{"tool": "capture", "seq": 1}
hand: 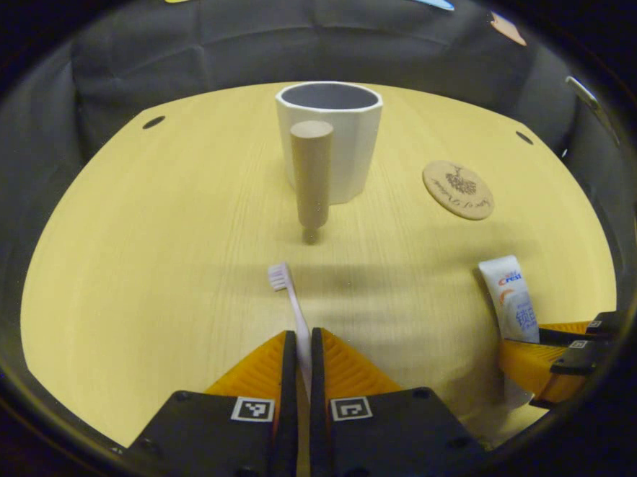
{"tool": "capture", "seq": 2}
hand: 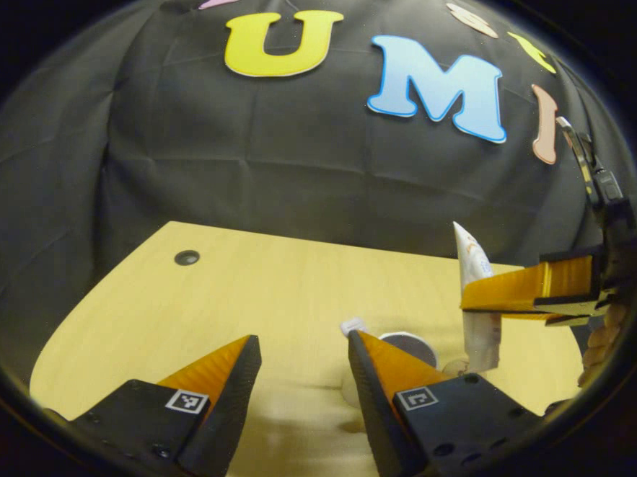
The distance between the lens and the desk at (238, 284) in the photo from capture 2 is 39 centimeters.
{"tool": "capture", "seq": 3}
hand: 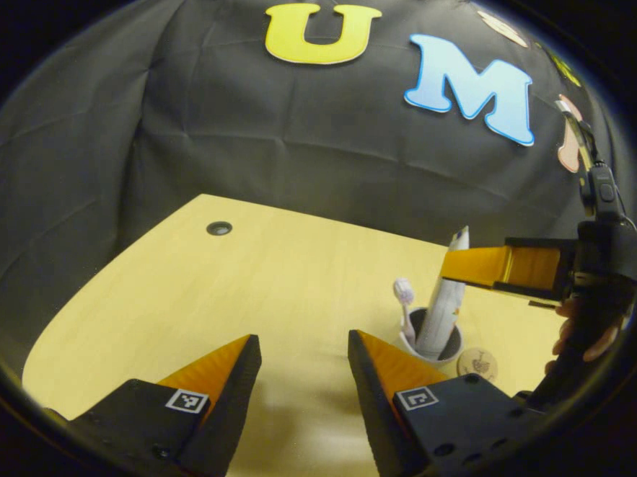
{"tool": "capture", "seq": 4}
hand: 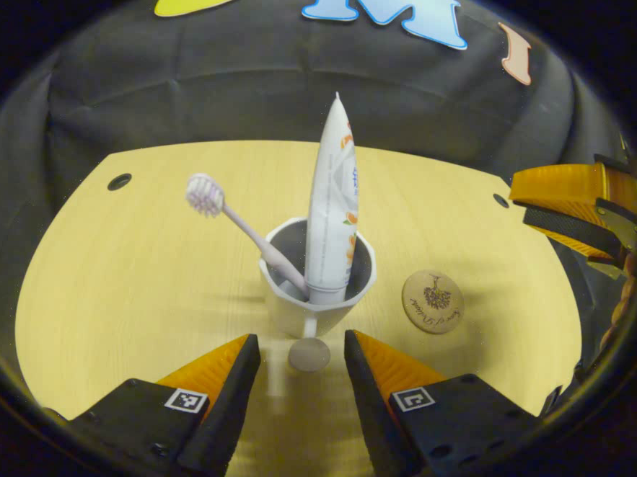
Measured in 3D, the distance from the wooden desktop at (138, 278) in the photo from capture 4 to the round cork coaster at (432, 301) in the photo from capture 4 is 37 centimeters.
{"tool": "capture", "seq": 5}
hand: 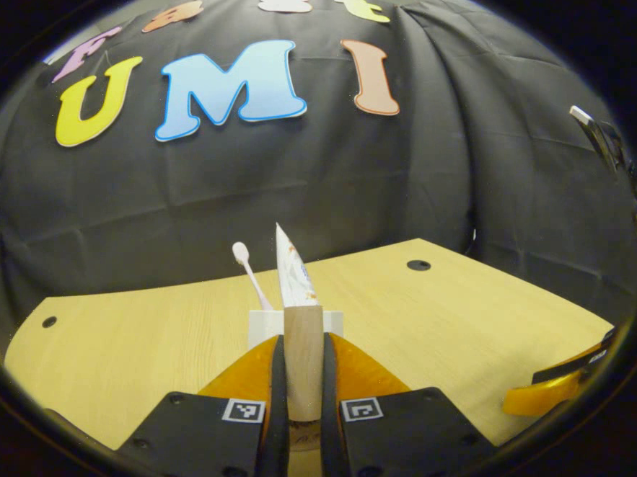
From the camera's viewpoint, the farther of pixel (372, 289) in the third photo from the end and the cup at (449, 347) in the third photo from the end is pixel (372, 289) in the third photo from the end.
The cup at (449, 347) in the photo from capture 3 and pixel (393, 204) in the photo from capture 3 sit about 48 centimeters from each other.
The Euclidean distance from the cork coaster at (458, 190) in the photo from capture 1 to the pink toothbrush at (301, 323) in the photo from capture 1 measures 23 centimeters.
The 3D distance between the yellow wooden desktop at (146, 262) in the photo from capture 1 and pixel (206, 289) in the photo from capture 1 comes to 8 centimeters.
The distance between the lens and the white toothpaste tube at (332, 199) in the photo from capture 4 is 14 centimeters.
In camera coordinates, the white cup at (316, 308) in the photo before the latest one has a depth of 13 centimeters.
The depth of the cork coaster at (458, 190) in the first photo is 23 centimeters.
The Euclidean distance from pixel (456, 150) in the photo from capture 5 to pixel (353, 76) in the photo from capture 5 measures 43 centimeters.
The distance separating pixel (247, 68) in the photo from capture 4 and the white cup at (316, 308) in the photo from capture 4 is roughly 56 centimeters.
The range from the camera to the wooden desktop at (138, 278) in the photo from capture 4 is 21 centimeters.
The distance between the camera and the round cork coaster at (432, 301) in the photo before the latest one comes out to 26 centimeters.
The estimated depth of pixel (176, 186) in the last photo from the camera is 46 centimeters.
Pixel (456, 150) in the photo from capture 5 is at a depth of 63 centimeters.
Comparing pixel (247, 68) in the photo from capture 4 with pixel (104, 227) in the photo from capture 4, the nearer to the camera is pixel (104, 227) in the photo from capture 4.
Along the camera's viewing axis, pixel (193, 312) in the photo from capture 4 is 20 centimeters out.
